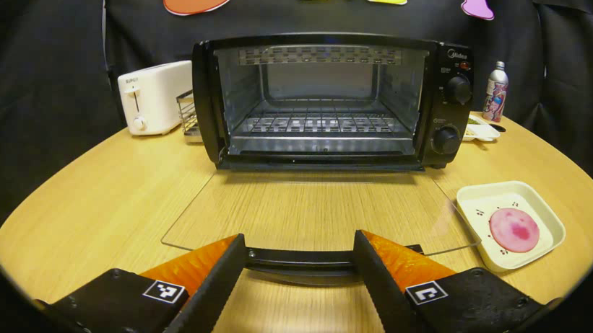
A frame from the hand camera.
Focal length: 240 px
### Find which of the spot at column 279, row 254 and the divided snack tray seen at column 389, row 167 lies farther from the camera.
No divided snack tray in this image

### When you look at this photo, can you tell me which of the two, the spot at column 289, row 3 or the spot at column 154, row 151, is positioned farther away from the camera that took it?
The spot at column 289, row 3

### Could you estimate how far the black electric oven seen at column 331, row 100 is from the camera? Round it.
17 inches

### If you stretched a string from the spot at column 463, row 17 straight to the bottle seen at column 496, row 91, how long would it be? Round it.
12 inches

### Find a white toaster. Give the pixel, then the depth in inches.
column 154, row 97, 14 inches

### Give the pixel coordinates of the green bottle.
Green bottle not found

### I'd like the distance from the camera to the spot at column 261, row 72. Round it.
16 inches

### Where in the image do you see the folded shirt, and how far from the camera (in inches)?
Not in view

